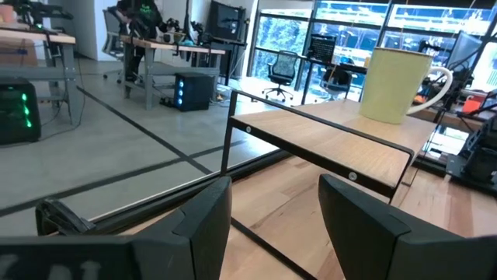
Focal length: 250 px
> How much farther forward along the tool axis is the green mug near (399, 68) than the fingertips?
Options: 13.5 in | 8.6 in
13.5 in
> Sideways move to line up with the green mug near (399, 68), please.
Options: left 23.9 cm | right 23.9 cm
right 23.9 cm
